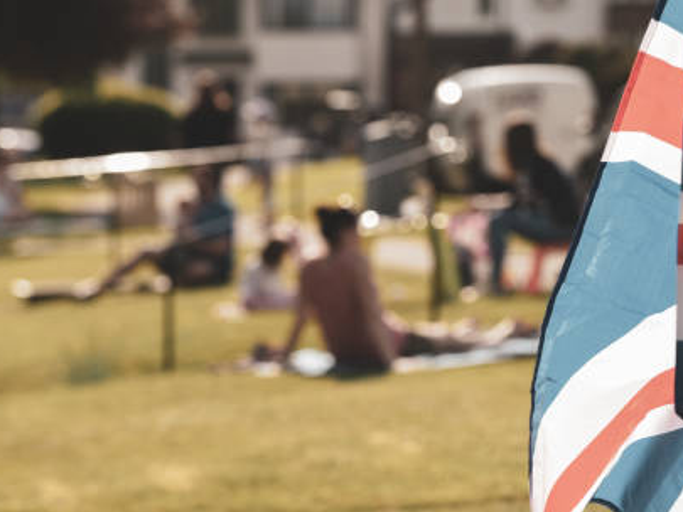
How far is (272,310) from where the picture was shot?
41.7ft

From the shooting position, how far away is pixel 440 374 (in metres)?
9.19

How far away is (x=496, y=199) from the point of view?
14.0m

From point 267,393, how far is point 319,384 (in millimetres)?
323

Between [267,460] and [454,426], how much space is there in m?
0.96

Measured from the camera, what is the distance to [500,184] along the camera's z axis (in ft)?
64.4

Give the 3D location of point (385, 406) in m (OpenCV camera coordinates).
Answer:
(0.23, 0.80, 8.10)

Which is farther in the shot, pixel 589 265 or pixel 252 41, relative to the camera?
pixel 252 41

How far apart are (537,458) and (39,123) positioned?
129ft

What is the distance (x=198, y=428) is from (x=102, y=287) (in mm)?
5668

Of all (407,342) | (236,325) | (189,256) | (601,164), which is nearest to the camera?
(601,164)

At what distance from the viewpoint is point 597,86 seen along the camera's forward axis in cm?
3987

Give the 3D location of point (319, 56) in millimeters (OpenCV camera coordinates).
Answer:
(-838, -7624, 58010)

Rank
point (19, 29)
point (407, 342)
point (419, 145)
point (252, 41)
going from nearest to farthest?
1. point (407, 342)
2. point (419, 145)
3. point (19, 29)
4. point (252, 41)

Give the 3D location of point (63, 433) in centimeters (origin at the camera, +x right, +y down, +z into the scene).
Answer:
(-150, 96, 833)

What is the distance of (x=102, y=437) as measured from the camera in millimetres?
8123

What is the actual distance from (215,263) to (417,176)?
11.1 meters

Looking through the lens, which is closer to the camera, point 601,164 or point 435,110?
point 601,164

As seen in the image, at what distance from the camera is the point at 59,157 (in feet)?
135

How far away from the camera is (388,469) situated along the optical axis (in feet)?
21.9

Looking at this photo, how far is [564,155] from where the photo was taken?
26824 mm

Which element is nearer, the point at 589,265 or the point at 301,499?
the point at 589,265

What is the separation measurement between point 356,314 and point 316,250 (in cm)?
720
